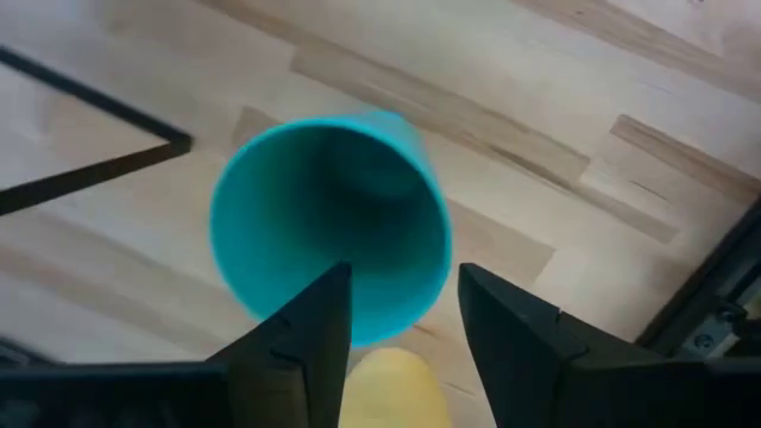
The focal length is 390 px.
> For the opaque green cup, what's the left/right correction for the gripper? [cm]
left: 3.9 cm
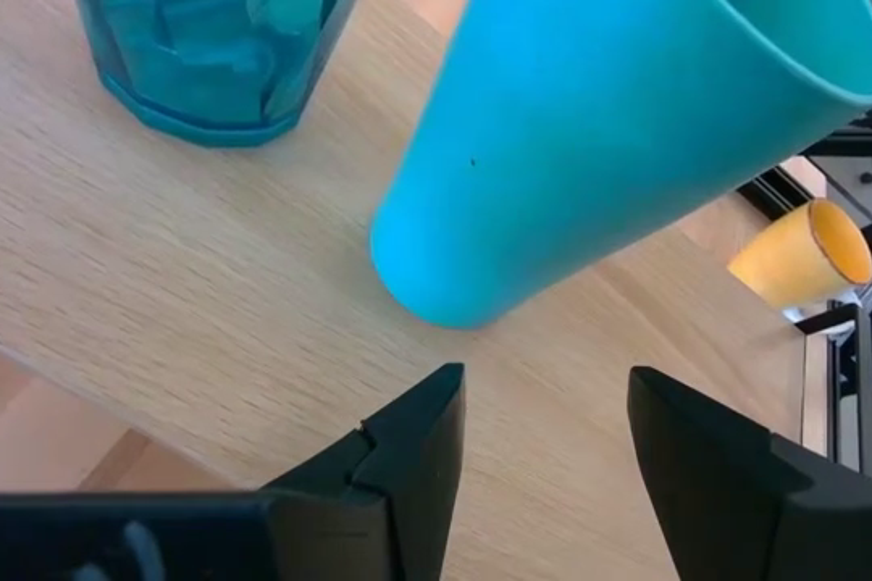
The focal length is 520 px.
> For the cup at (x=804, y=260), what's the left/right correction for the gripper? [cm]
right: 25.0 cm
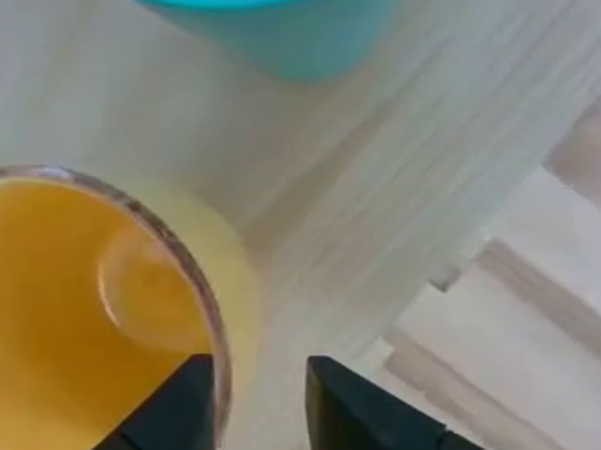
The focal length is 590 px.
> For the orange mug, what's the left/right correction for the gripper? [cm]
left: 6.2 cm
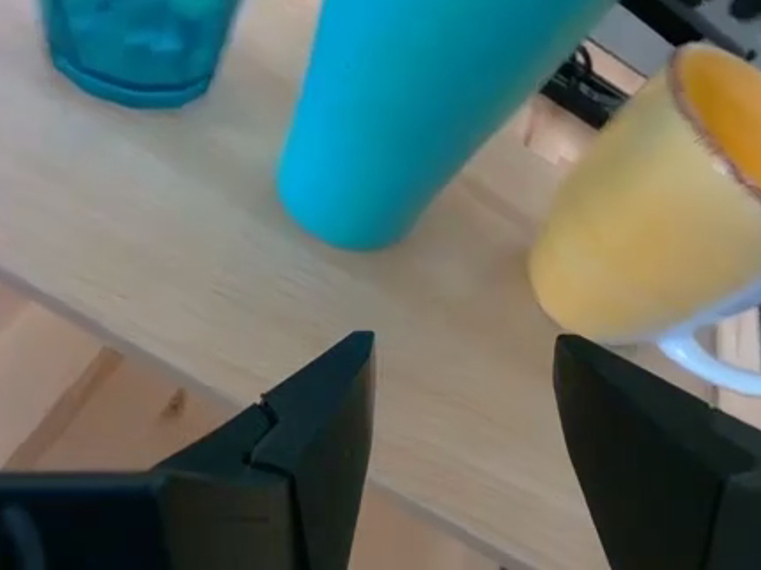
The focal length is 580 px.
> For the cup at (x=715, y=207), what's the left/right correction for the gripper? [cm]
right: 7.8 cm
